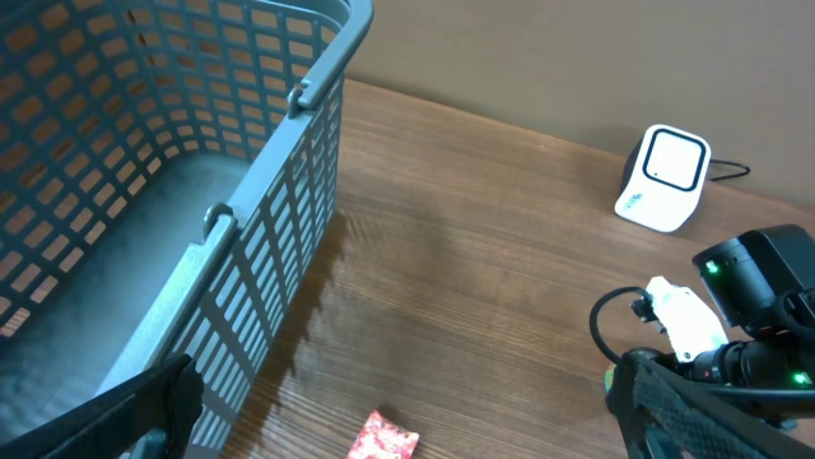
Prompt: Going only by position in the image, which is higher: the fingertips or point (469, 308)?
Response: point (469, 308)

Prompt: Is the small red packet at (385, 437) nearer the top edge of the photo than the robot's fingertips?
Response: no

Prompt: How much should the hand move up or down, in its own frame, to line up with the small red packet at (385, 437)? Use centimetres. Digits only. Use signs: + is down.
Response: 26.2

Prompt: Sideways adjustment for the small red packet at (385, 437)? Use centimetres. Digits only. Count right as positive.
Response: -2.1

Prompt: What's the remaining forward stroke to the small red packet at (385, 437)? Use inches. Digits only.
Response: 7.2

